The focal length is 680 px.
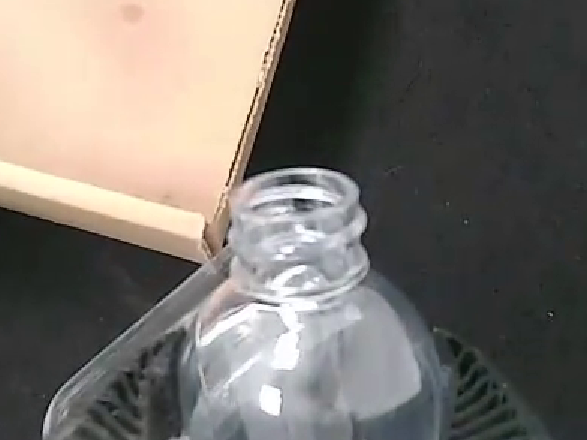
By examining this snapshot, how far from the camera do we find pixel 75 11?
0.755 feet

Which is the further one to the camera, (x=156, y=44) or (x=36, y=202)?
(x=156, y=44)

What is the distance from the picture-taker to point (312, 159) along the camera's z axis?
0.732ft

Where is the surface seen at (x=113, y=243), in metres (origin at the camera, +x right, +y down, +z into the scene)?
(-0.057, 0.007, 0.216)

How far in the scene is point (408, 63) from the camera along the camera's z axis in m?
0.23

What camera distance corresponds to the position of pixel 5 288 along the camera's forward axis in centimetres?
21.2

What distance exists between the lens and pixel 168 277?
8.45 inches

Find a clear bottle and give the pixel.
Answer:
[307, 379]

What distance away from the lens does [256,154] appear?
8.76 inches

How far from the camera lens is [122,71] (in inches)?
8.91

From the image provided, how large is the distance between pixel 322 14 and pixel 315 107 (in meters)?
0.03

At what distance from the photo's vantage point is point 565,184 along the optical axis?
223 mm

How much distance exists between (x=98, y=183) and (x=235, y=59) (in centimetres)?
6.1

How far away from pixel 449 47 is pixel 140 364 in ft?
0.53

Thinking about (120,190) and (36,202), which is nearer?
(36,202)

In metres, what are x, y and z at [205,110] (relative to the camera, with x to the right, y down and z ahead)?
(-0.028, -0.036, 0.224)

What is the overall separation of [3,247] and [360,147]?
11.8 centimetres
